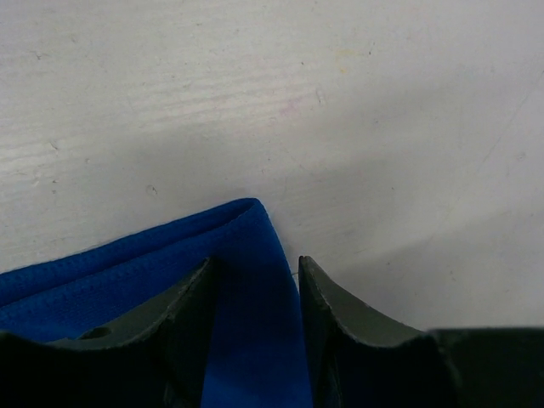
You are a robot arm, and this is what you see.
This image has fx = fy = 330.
From the fingertips, the distance to the blue towel at (x=52, y=301) comes to 0.088 m.
